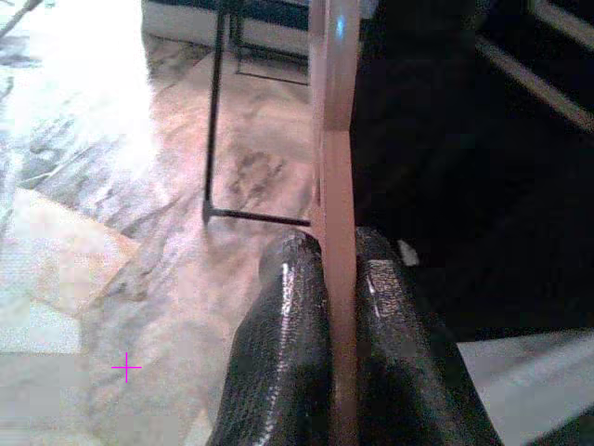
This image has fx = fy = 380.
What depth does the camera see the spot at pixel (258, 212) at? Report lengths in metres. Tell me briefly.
Looks like 0.988 meters.
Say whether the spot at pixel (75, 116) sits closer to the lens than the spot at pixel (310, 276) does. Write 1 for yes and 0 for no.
0
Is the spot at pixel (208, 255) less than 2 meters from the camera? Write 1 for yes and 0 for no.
1
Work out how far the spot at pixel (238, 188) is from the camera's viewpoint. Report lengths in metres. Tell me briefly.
1.023 meters from the camera.
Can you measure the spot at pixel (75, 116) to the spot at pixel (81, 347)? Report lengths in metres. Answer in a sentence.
The distance is about 0.664 meters.
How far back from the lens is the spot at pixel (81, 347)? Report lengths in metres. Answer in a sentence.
It's roughly 0.710 meters from the lens.
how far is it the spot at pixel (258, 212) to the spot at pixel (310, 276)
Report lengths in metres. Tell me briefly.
About 0.927 meters apart.
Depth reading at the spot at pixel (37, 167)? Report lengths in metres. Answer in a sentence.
I'd estimate 0.925 meters.
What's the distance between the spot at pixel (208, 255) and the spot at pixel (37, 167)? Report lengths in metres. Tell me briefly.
Close to 0.481 meters.
